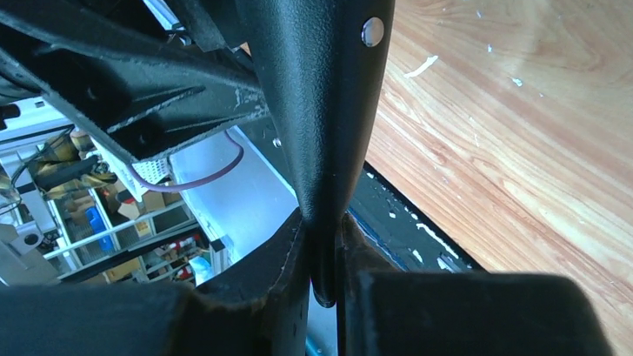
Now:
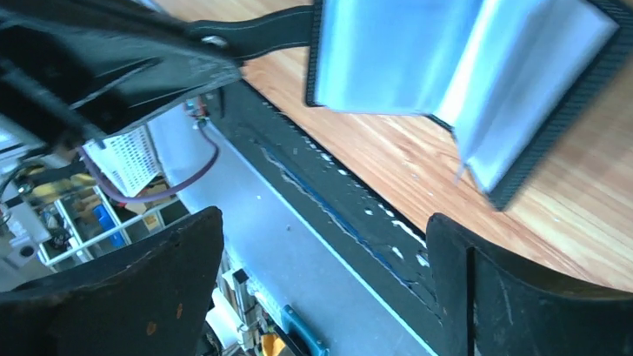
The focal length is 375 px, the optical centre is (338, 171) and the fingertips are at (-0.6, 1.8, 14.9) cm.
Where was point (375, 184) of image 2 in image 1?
[402, 188]
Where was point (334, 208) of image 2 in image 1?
[356, 211]
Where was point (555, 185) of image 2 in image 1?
[582, 188]
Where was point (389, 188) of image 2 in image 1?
[416, 191]
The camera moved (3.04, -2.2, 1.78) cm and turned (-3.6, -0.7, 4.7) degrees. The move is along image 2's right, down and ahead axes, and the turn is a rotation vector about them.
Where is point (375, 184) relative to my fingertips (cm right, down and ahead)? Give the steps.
Same point in image 1: (402, 188)
Lens distortion: small
Corrected for the turn = (402, 188) rotated by (3.6, 0.7, -4.7) degrees = (407, 159)
Parallax in x = 407 - 375 = 32 px
Pixels from centre = 407 - 338 = 69 px
Depth = (focal length * move right - pixels from centre * move ahead) / parallax = (375 * 3.04 - 69 * 1.78) / 32 = (1140 - 122.82) / 32 = 1017.18 / 32 = 31.8 cm
Right of the camera = (x - centre x) * depth / focal length = (375 - 338) * 31.8 / 375 = 3.1 cm
Down from the camera = (y - centre y) * depth / focal length = (184 - 171) * 31.8 / 375 = 1.1 cm
From the fingertips = (right, down, depth) - fingertips = (3.1, 1.1, 31.8) - (-0.6, 1.8, 14.9) = (3.7, -0.7, 16.9) cm
Between the fingers? no
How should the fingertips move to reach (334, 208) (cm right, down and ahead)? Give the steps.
Same point in image 1: (356, 211)
Lens distortion: small
Corrected for the turn = (356, 211) rotated by (3.6, 0.7, -4.7) degrees = (363, 186)
Parallax in x = 363 - 334 = 29 px
Pixels from centre = 363 - 338 = 25 px
Depth = (focal length * move right - pixels from centre * move ahead) / parallax = (375 * 3.04 - 25 * 1.78) / 29 = (1140 - 44.5) / 29 = 1095.5 / 29 = 37.8 cm
Right of the camera = (x - centre x) * depth / focal length = (334 - 338) * 37.8 / 375 = -0.4 cm
Down from the camera = (y - centre y) * depth / focal length = (208 - 171) * 37.8 / 375 = 3.7 cm
From the fingertips = (right, down, depth) - fingertips = (-0.4, 3.7, 37.8) - (-0.6, 1.8, 14.9) = (0.2, 1.9, 22.9) cm
Between the fingers? no
